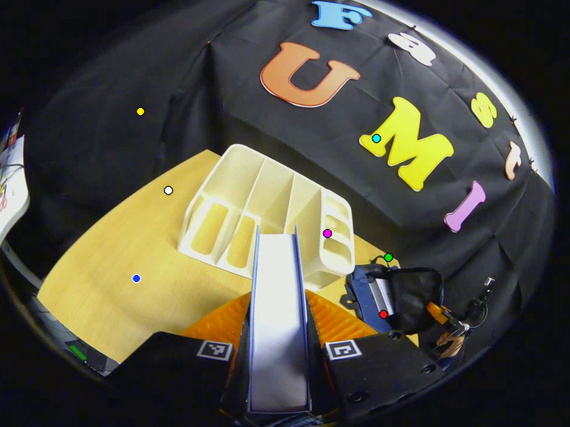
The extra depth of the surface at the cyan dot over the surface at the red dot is 0.11 m.
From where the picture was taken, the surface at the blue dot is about 0.22 m away.
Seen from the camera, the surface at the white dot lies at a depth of 0.40 m.
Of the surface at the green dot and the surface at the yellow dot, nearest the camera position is the surface at the yellow dot.
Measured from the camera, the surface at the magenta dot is 0.38 m away.
